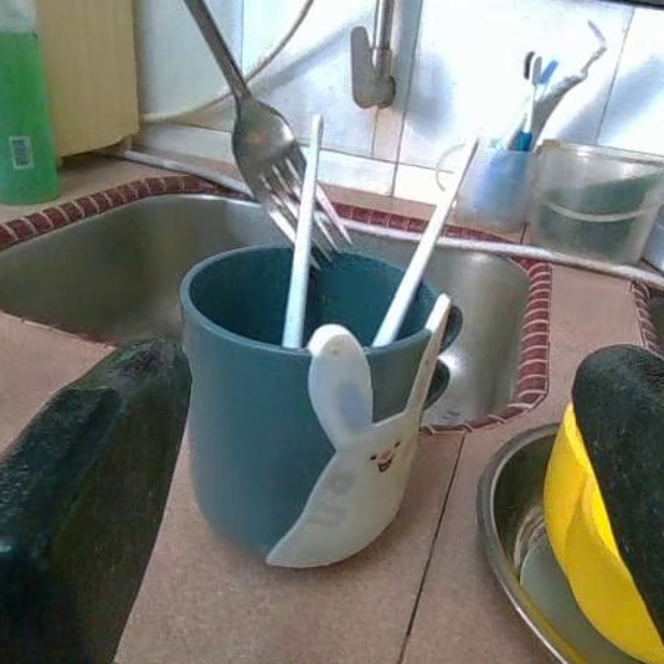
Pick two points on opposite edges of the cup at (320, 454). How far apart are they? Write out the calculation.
Actual size ~ 11.1 cm
Endpoints: (320, 263), (320, 564)
Apparent size = 564 - 263 = 301 px
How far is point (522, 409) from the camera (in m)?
0.318
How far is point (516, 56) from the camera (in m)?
0.568
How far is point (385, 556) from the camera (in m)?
0.222
